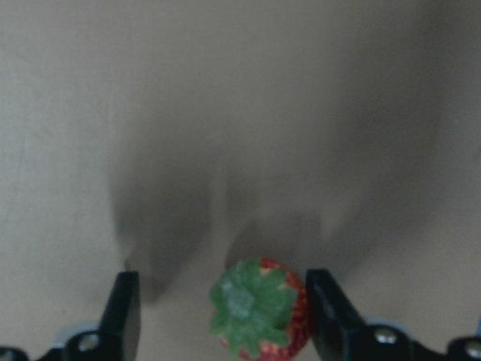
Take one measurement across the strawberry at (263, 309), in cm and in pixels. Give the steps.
True size ~ 2.7 cm
Endpoints: (216, 309), (306, 309)
Apparent size = 306 - 216 = 90 px
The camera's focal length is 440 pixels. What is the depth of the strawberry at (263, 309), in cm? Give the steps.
Depth = focal length * true size / apparent size = 440 * 2.7 / 90 = 13.2 cm
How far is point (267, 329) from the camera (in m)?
0.13
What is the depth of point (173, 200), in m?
0.14
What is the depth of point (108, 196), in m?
0.14
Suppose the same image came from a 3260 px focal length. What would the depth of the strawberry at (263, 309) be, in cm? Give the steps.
Depth = focal length * true size / apparent size = 3260 * 2.7 / 90 = 97.8 cm
